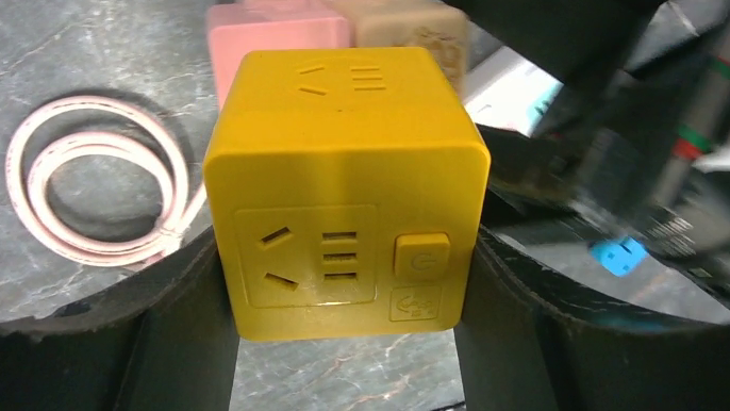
Prompt: Which of the yellow cube plug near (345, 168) or the pink block near (276, 25) would a wiper moving upward from the image's bottom border reach sooner?
Response: the yellow cube plug

Prompt: With focus locked on the yellow cube plug, does the pink block near (276, 25) sit in front of the focus or behind the focus?
Response: behind the focus

Prompt: If the image is read out row by row starting from the top, is the pink block near (276, 25) reached after the yellow cube plug?
Response: no

Prompt: If the camera fired its flash, would the pink block near (276, 25) catch less of that light than the yellow cube plug?
Response: yes

